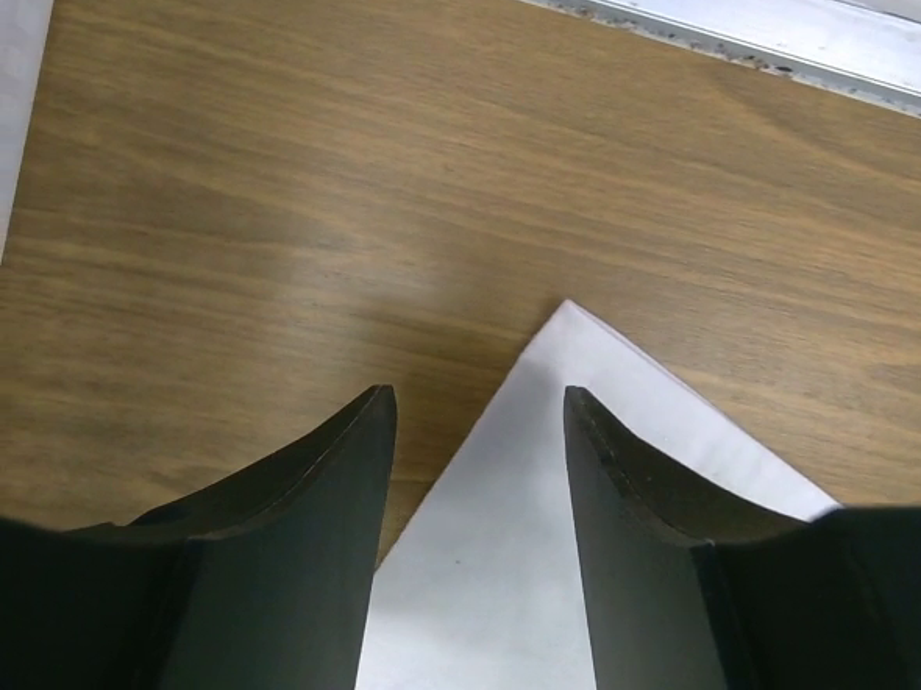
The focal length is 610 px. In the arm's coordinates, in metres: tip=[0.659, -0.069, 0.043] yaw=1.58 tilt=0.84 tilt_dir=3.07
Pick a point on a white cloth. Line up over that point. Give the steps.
White cloth: pixel (476, 595)
Spot straight below the gripper: (474, 389)
Gap right in the image ≈ 0.000 m
Gap up in the image ≈ -0.058 m
Image right, in the arm's axes = (cos(yaw), sin(yaw)) = (cos(1.58), sin(1.58)) = (-0.009, 1.000)
Image up, in the arm's axes = (-sin(yaw), cos(yaw)) = (-1.000, -0.009)
Move = gap right · image right + gap up · image up = 0.000 · (-0.009, 1.000) + (-0.058) · (-1.000, -0.009) = (0.058, 0.001) m
Target = tip + move = (0.659, -0.069) + (0.058, 0.001) = (0.717, -0.068) m
Distance to move = √(0.058² + 0.001²) = 0.058 m
Lined up to begin with (within 0.02 m)? 0.058 ≥ 0.02, so no
